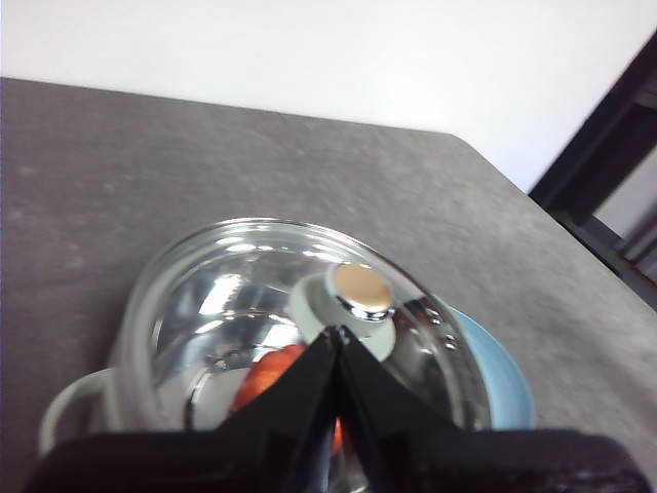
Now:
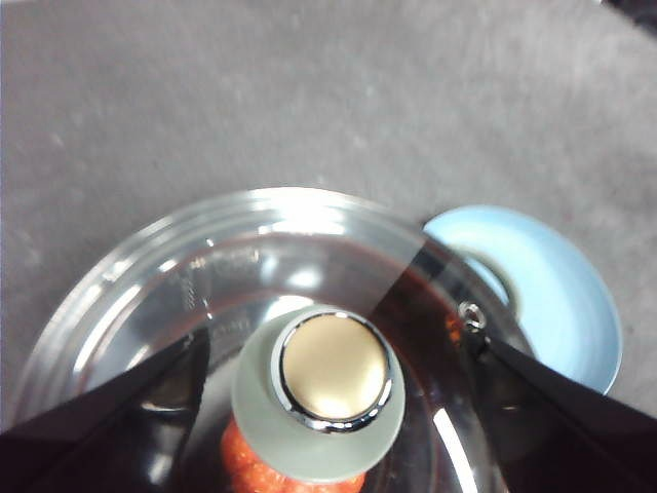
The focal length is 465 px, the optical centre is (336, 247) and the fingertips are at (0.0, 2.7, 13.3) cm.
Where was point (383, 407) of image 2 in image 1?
[389, 316]
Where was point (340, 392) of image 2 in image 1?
[365, 303]
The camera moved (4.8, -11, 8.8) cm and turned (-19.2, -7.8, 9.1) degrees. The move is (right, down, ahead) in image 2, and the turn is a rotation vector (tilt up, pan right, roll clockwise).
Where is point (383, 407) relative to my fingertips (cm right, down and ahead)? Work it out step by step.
In image 1: (389, 316)
Lens distortion: small
With the camera's turn undone = (389, 316) rotated by (19.2, 7.8, -9.1) degrees = (454, 144)
Parallax in y = 144 − 407 = -263 px
Pixels from centre = 144 − 247 = -103 px
Depth = (focal length × move down − pixels from centre × move ahead) ÷ parallax = (465 × (-11) − (-103) × 8.8) ÷ (-263) = (-5115 − (-906.4)) ÷ (-263) = -4208.6 ÷ (-263) = 16.0 cm
Right of the camera = (x − centre x) × depth ÷ focal length = (383 − 336) × 16.0 ÷ 465 = 1.6 cm
Down from the camera = (y − centre y) × depth ÷ focal length = (407 − 247) × 16.0 ÷ 465 = 5.5 cm
From the fingertips = (right, down, depth) − fingertips = (1.6, 5.5, 16.0) − (0.0, 2.7, 13.3) = (1.6, 2.8, 2.7) cm
Between the fingers? no
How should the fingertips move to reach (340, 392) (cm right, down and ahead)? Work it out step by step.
In image 1: (365, 303)
Lens distortion: small
With the camera's turn undone = (365, 303) rotated by (19.2, 7.8, -9.1) degrees = (427, 135)
Parallax in y = 135 − 392 = -257 px
Pixels from centre = 135 − 247 = -112 px
Depth = (focal length × move down − pixels from centre × move ahead) ÷ parallax = (465 × (-11) − (-112) × 8.8) ÷ (-257) = (-5115 − (-985.6)) ÷ (-257) = -4129.4 ÷ (-257) = 16.1 cm
Right of the camera = (x − centre x) × depth ÷ focal length = (340 − 336) × 16.1 ÷ 465 = 0.1 cm
Down from the camera = (y − centre y) × depth ÷ focal length = (392 − 247) × 16.1 ÷ 465 = 5.0 cm
From the fingertips = (right, down, depth) − fingertips = (0.1, 5.0, 16.1) − (0.0, 2.7, 13.3) = (0.1, 2.3, 2.8) cm
Between the fingers? no
